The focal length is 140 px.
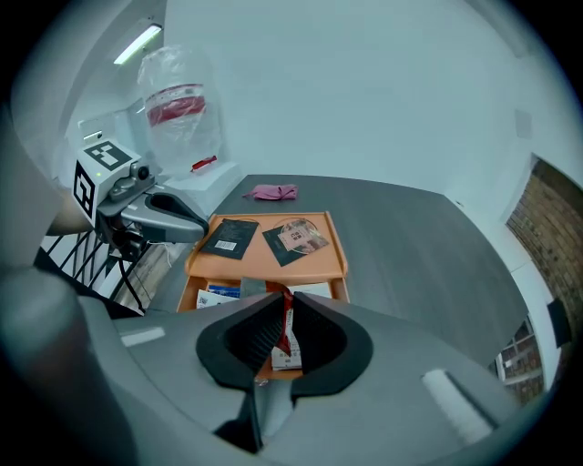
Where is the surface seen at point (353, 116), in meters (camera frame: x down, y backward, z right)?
(-0.456, -0.447, 0.258)

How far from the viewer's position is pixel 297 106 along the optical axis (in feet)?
1.47

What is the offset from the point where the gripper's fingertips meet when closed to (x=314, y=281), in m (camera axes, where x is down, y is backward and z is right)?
(0.036, -0.111, 0.046)

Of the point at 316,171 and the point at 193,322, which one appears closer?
the point at 193,322

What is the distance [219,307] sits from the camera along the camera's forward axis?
0.229 ft

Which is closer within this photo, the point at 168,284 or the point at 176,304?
the point at 176,304

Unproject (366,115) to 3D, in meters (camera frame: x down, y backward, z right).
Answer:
(-0.464, -0.430, 0.311)

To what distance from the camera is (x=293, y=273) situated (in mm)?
182

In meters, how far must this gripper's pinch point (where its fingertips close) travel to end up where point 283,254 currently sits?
0.10

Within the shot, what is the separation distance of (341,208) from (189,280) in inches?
16.70

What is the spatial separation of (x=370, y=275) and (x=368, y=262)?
32 millimetres

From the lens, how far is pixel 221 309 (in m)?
0.07

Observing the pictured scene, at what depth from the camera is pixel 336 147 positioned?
1.794ft

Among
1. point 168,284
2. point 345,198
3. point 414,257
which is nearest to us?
point 168,284

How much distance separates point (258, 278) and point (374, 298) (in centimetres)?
20.7

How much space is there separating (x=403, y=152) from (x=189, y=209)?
0.81 metres

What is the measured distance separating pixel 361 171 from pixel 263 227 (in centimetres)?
59.1

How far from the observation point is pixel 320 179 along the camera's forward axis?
23.85 inches

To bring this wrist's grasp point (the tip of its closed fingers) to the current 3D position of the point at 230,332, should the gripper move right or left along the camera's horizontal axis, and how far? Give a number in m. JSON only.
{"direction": "left", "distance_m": 0.020}

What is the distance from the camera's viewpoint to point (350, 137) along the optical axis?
1.665 ft

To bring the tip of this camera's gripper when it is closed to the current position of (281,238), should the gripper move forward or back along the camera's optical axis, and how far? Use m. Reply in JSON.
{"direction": "forward", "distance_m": 0.119}

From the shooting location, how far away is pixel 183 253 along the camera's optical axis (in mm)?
287

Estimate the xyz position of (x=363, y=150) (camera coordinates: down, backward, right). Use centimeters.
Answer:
(-34.9, -53.3, 32.9)

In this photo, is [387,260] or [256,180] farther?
[256,180]

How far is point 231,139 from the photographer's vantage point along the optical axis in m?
0.55

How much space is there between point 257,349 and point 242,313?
27 mm

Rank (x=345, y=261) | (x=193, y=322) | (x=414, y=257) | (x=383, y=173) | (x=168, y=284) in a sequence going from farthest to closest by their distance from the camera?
1. (x=383, y=173)
2. (x=414, y=257)
3. (x=168, y=284)
4. (x=345, y=261)
5. (x=193, y=322)
